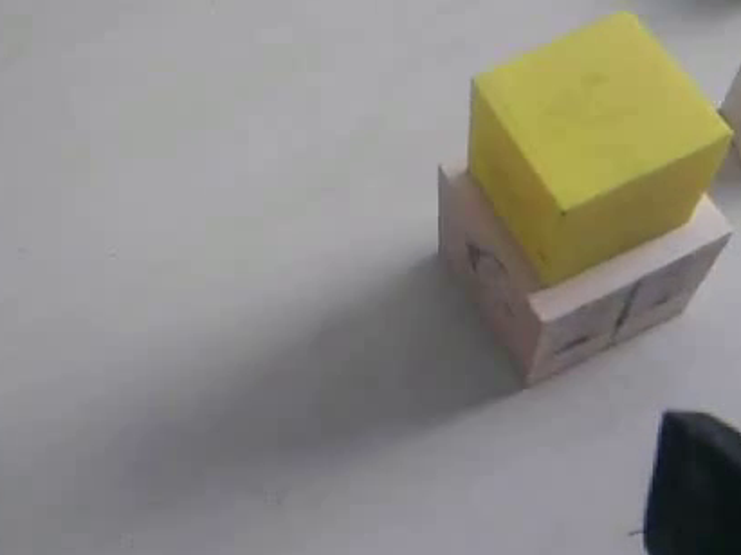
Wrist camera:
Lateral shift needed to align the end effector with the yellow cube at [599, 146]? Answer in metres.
right: 0.088 metres
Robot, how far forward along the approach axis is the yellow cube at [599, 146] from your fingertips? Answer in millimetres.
174 millimetres
